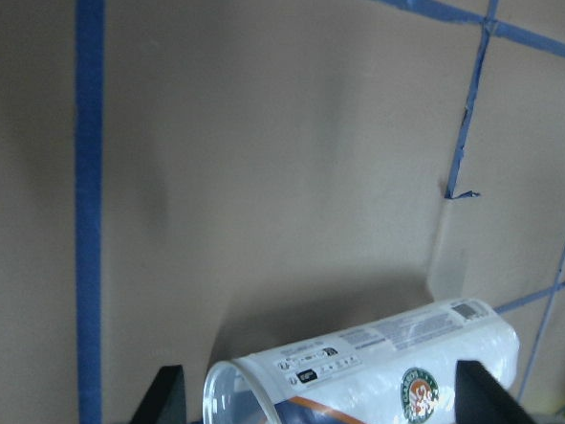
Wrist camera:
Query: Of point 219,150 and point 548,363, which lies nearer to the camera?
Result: point 219,150
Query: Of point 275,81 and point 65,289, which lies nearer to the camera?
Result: point 65,289
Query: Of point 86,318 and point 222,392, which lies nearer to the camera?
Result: point 86,318
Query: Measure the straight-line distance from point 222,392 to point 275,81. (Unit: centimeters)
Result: 16.0 centimetres
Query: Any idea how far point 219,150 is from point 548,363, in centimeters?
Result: 55.6 centimetres
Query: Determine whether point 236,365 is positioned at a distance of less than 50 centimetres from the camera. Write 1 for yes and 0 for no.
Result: 1
